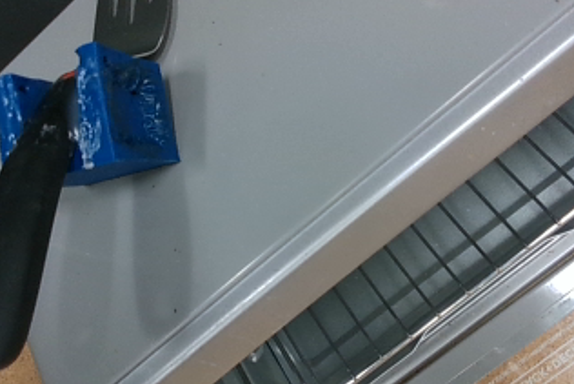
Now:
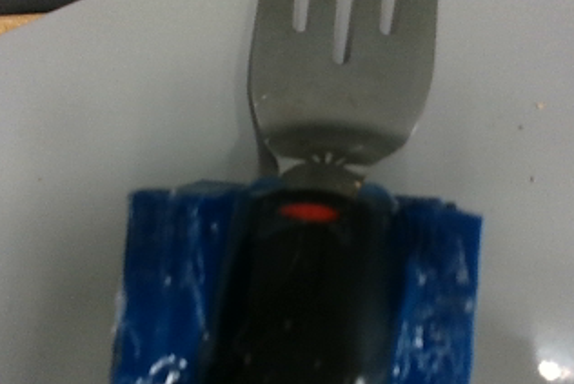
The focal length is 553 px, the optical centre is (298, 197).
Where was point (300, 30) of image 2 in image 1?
[114, 15]
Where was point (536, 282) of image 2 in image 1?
[225, 91]
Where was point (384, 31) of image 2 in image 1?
[149, 2]
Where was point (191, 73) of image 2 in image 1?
[74, 57]
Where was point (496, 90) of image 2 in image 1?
[203, 8]
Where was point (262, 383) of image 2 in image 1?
[34, 125]
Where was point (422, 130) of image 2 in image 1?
[172, 41]
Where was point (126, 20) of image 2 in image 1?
[46, 45]
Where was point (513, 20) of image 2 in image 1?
out of view
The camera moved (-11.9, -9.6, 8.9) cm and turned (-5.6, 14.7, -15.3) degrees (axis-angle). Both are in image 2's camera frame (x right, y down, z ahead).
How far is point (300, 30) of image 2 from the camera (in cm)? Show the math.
In image 1: (114, 15)
Lens distortion: small
Corrected for the turn = (114, 15) rotated by (5.6, -14.7, 15.3) degrees = (2, -144)
Disparity in x = 2 - 300 = -298 px
Pixels from centre = 2 - 298 = -296 px
Depth = (focal length * move right - pixels from centre * move ahead) / disparity = (553 * (-11.9) - (-296) * 8.9) / (-298) = (-6580.7 - (-2634.4)) / (-298) = -3946.3 / (-298) = 13.2 cm
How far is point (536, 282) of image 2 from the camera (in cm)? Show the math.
In image 1: (225, 91)
Lens distortion: small
Corrected for the turn = (225, 91) rotated by (5.6, -14.7, 15.3) degrees = (112, -12)
Disparity in x = 112 - 536 = -424 px
Pixels from centre = 112 - 298 = -186 px
Depth = (focal length * move right - pixels from centre * move ahead) / disparity = (553 * (-11.9) - (-186) * 8.9) / (-424) = (-6580.7 - (-1655.4)) / (-424) = -4925.3 / (-424) = 11.6 cm
